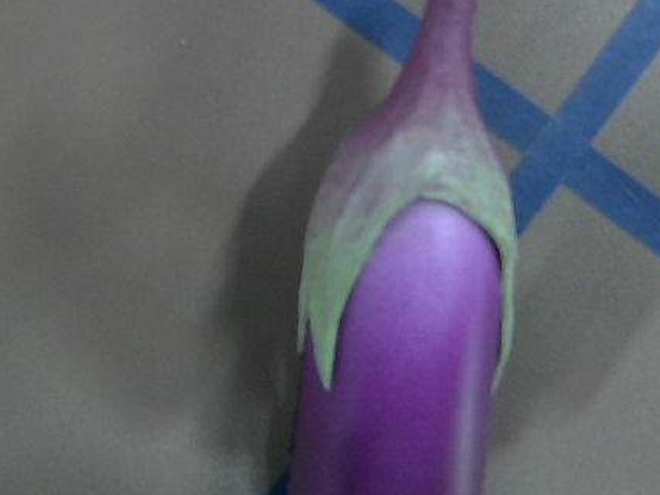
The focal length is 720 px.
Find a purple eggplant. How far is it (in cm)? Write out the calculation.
Location: (409, 245)
Edges: (306, 243), (514, 255)
Span in the image = sqrt((514 - 306)**2 + (255 - 243)**2) = 208 px
Actual span ~ 3.6 cm
Depth = focal length * actual span / span in the image = 720 * 3.6 / 208 = 12.5 cm
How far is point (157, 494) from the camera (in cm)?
15.8
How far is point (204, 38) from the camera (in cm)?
15.1
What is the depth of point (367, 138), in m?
0.126
